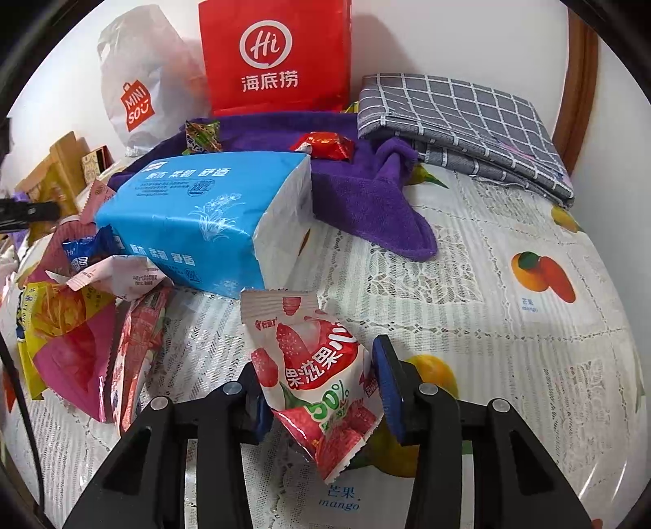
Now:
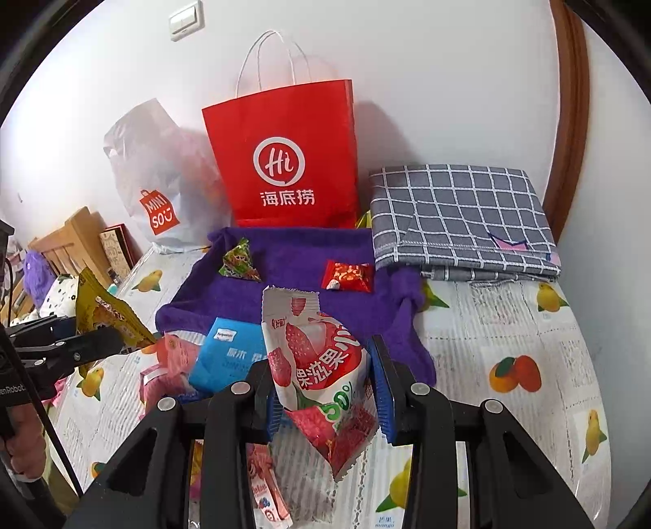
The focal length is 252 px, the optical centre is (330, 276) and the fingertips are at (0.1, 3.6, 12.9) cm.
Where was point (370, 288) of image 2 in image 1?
[350, 156]
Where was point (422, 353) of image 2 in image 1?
[416, 218]
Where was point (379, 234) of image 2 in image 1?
[365, 109]
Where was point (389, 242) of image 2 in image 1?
[376, 112]
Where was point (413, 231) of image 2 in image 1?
[405, 111]
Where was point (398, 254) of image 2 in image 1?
[385, 120]
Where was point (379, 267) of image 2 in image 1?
[362, 134]
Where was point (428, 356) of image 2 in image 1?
[425, 223]
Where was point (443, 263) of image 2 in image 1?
[440, 138]
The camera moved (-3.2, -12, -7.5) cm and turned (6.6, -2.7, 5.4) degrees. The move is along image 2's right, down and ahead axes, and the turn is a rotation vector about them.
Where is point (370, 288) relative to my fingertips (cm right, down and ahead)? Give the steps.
In image 1: (350, 156)
Lens distortion: too large to triangulate
Depth by eye ≈ 34.2 cm
Right of the camera = (x - centre x) × depth / focal length = (370 - 330) × 34.2 / 252 = 5.4 cm
Down from the camera = (y - centre y) × depth / focal length = (288 - 276) × 34.2 / 252 = 1.6 cm
From the fingertips = (right, down, depth) - fingertips = (5.4, 1.6, 34.2) - (0.1, 3.6, 12.9) = (5.3, -2.0, 21.3) cm
If I closed now, would that point be between the fingertips? no
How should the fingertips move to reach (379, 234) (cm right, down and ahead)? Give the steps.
In image 1: (365, 109)
Lens distortion: too large to triangulate
Depth by eye ≈ 35.6 cm
Right of the camera ≈ 7.1 cm
Down from the camera ≈ -6.1 cm
From the fingertips = (right, down, depth) - fingertips = (7.1, -6.1, 35.6) - (0.1, 3.6, 12.9) = (7.0, -9.7, 22.7) cm
If I closed now, would that point be between the fingertips? no
